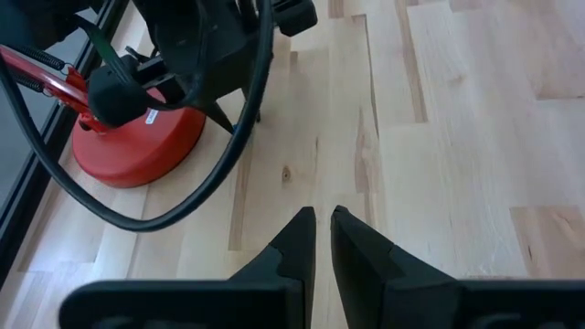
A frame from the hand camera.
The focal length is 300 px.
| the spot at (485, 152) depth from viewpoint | 24 centimeters |
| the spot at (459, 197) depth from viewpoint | 23 centimeters |
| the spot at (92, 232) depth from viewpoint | 29 centimeters |
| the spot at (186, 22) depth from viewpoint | 18 centimeters |
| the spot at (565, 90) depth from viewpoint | 25 centimeters |
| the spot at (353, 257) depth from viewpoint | 7 centimeters |
